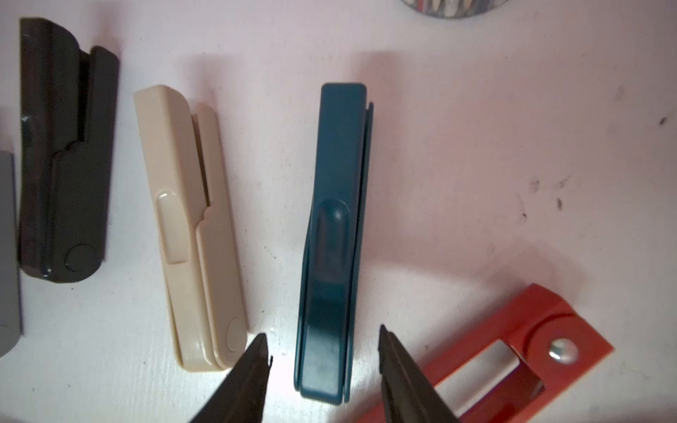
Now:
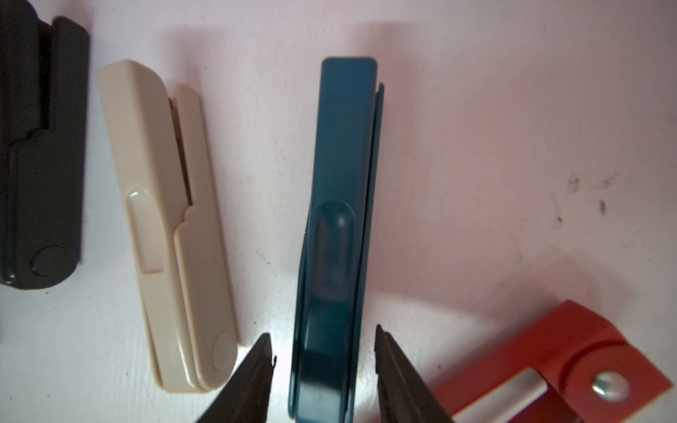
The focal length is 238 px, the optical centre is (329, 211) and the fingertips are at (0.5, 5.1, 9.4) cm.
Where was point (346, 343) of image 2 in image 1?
[344, 321]
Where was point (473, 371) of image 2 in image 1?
[454, 347]
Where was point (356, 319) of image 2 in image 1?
[352, 300]
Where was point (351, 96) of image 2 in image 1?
[346, 113]
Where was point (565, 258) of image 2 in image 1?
[530, 248]
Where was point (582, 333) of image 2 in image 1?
[541, 308]
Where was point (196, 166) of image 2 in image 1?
[213, 172]
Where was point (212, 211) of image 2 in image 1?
[226, 212]
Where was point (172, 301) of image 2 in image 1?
[193, 288]
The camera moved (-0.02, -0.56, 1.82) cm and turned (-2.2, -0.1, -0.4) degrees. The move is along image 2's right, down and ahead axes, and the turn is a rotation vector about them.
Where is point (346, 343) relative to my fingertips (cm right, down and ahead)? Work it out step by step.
In image 1: (344, 321)
Lens distortion: small
With the camera's turn undone = (344, 321) rotated by (2.2, 0.1, 0.4) degrees = (343, 310)
Shift in y = 310 − 343 = -33 px
Pixels from centre = 310 − 211 = 99 px
Depth = (focal length × move down − pixels from centre × move ahead) / shift = (238 × (-0.56) − 99 × 1.82) / (-33) = (-133.28 − 180.18) / (-33) = -313.46 / (-33) = 9.5 cm
Right of the camera ≈ 0.7 cm
Down from the camera ≈ 4.9 cm
From the fingertips = (right, down, depth) − fingertips = (0.7, 4.9, 9.5) − (0.5, 5.1, 9.4) = (0.2, -0.2, 0.1) cm
Between the fingers? yes
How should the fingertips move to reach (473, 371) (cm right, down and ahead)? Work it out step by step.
In image 1: (454, 347)
Lens distortion: small
With the camera's turn undone = (454, 347) rotated by (2.2, 0.1, 0.4) degrees = (451, 336)
Shift in y = 336 − 371 = -35 px
Pixels from centre = 336 − 211 = 125 px
Depth = (focal length × move down − pixels from centre × move ahead) / shift = (238 × (-0.56) − 125 × 1.82) / (-35) = (-133.28 − 227.5) / (-35) = -360.78 / (-35) = 10.3 cm
Right of the camera ≈ 6.3 cm
Down from the camera ≈ 6.5 cm
From the fingertips = (right, down, depth) − fingertips = (6.3, 6.5, 10.3) − (0.5, 5.1, 9.4) = (5.8, 1.4, 0.9) cm
Between the fingers? no
